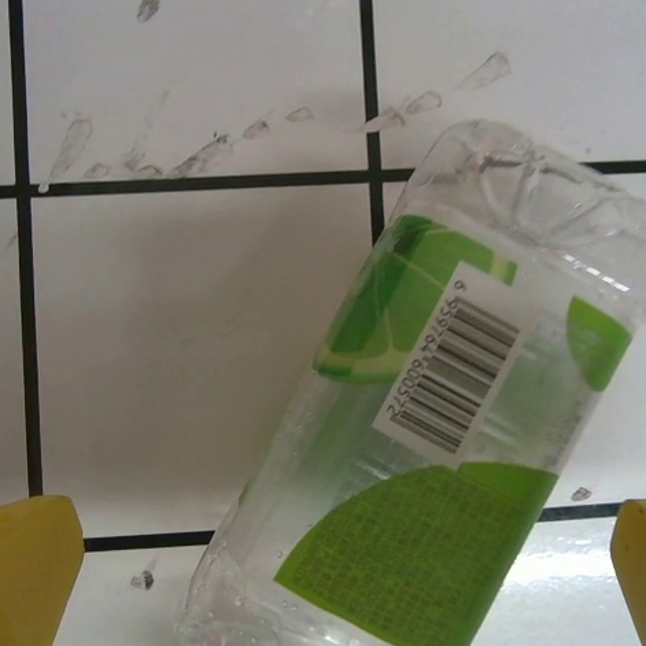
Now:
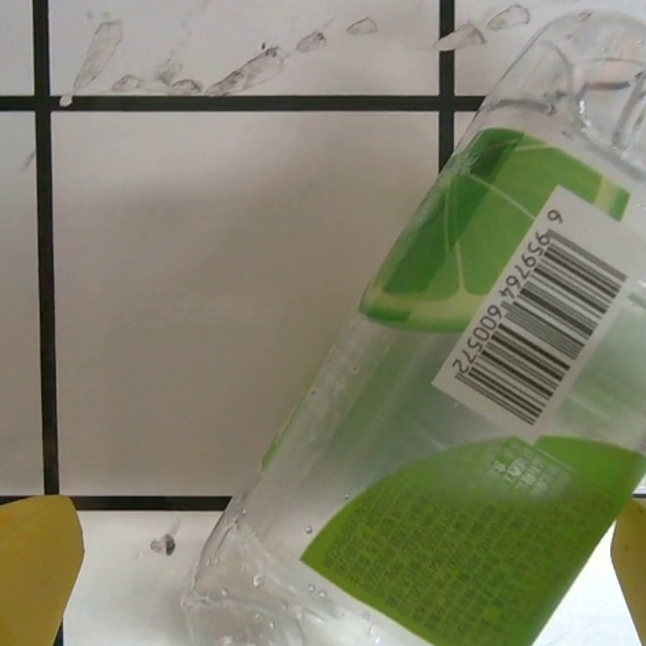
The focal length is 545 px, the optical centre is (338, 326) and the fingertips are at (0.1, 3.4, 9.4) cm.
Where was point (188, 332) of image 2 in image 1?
[163, 383]
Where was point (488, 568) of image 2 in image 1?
[428, 574]
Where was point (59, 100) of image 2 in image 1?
[38, 188]
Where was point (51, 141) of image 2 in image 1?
[31, 224]
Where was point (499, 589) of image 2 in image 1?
[439, 591]
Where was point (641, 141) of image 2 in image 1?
[523, 224]
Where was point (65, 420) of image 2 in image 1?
[48, 459]
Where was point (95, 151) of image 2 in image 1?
[72, 230]
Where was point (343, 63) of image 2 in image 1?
[285, 146]
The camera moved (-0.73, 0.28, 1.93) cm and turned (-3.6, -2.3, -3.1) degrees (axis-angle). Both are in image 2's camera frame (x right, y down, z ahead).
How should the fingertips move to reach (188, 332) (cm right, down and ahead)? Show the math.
Same point in image 1: (163, 383)
Lens distortion: small
Corrected for the turn = (163, 383) rotated by (3.6, 2.3, 3.1) degrees = (186, 339)
Shift in y = 339 − 332 = 7 px, too small to triangulate
Estimated depth ≈ 13.5 cm
Right of the camera = (x − centre x) × depth ÷ focal length = (188 − 338) × 13.5 ÷ 545 = -3.7 cm
Down from the camera = (y − centre y) × depth ÷ focal length = (332 − 326) × 13.5 ÷ 545 = 0.1 cm
From the fingertips = (right, down, depth) − fingertips = (-3.7, 0.1, 13.5) − (0.1, 3.4, 9.4) = (-3.8, -3.3, 4.1) cm
Is that point where the fingertips would close? no
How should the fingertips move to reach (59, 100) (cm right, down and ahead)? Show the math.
Same point in image 1: (38, 188)
Lens distortion: small
Corrected for the turn = (38, 188) rotated by (3.6, 2.3, 3.1) degrees = (69, 139)
Shift in y = 139 − 100 = 39 px
Pixels from centre = 139 − 326 = -187 px
Depth = (focal length × move down − pixels from centre × move ahead) ÷ shift = (545 × 0.28 − (-187) × 1.93) ÷ 39 = (152.6 − (-360.91)) ÷ 39 = 513.51 ÷ 39 = 13.2 cm
Right of the camera = (x − centre x) × depth ÷ focal length = (59 − 338) × 13.2 ÷ 545 = -6.8 cm
Down from the camera = (y − centre y) × depth ÷ focal length = (100 − 326) × 13.2 ÷ 545 = -5.5 cm
From the fingertips = (right, down, depth) − fingertips = (-6.8, -5.5, 13.2) − (0.1, 3.4, 9.4) = (-6.9, -8.9, 3.8) cm
Is that point where the fingertips would close? no
